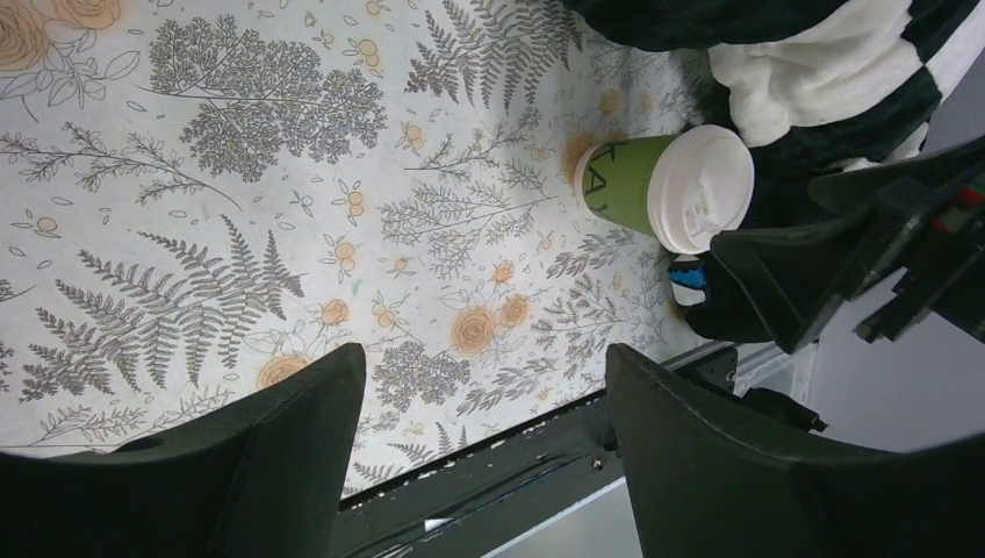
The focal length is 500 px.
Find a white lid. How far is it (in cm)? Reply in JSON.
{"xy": [703, 179], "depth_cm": 33.8}
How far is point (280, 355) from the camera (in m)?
0.340
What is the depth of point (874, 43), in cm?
34.7
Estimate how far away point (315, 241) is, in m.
0.332
